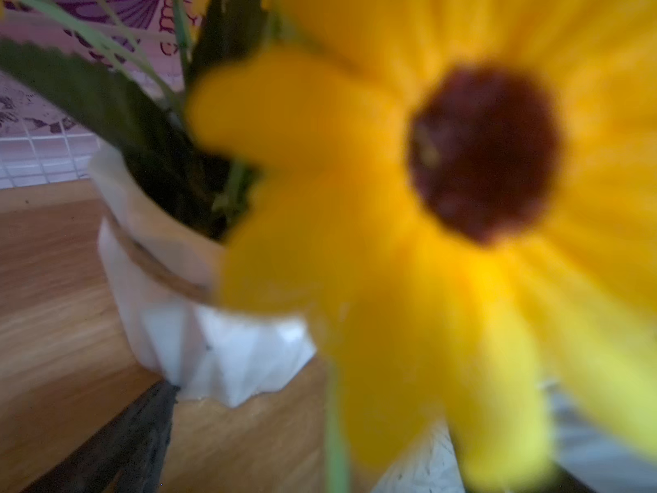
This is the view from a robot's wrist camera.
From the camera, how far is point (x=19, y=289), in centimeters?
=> 10.2 centimeters.
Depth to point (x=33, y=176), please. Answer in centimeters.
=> 14.4 centimeters.
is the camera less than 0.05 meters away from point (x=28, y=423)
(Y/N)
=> N.
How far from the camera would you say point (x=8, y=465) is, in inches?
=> 3.0 inches.
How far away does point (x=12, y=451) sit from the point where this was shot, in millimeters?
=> 78 millimeters.
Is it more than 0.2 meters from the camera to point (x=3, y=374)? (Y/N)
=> N.
